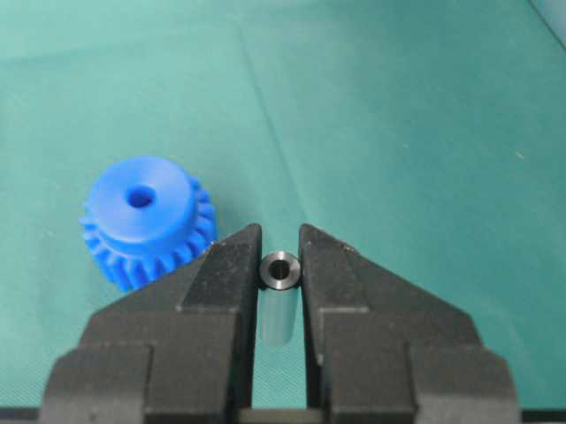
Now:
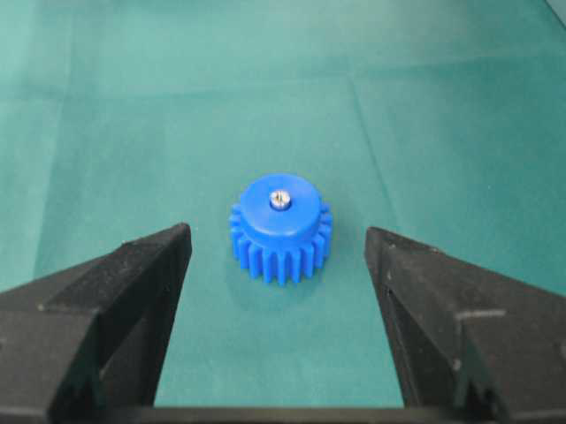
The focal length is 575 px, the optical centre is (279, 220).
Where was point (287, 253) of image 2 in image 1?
[157, 260]
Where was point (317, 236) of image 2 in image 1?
[193, 234]
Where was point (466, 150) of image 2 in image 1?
[378, 102]
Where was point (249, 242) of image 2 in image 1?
[107, 251]
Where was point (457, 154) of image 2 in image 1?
[368, 107]
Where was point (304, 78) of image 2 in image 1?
[182, 26]
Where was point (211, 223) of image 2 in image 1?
[69, 223]
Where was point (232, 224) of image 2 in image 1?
[84, 229]
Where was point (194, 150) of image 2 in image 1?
[46, 130]
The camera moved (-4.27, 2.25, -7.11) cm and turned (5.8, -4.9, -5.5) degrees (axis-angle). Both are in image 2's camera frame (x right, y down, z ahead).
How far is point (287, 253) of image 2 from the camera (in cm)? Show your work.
Same point in image 1: (157, 260)
Lens distortion: small
Corrected for the turn = (157, 260) rotated by (-5.8, 4.9, 5.5) degrees = (200, 308)
Parallax in x = 200 − 287 = -87 px
Pixels from centre = 200 − 279 = -79 px
Depth = (focal length × move right − pixels from centre × move ahead) / parallax = (575 × (-4.27) − (-79) × (-7.11)) / (-87) = (-2455.25 − 561.69) / (-87) = -3016.94 / (-87) = 34.7 cm
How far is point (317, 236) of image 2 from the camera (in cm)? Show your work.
Same point in image 1: (193, 234)
Lens distortion: small
Corrected for the turn = (193, 234) rotated by (-5.8, 4.9, 5.5) degrees = (239, 286)
Parallax in x = 239 − 317 = -78 px
Pixels from centre = 239 − 279 = -40 px
Depth = (focal length × move right − pixels from centre × move ahead) / parallax = (575 × (-4.27) − (-40) × (-7.11)) / (-78) = (-2455.25 − 284.4) / (-78) = -2739.65 / (-78) = 35.1 cm
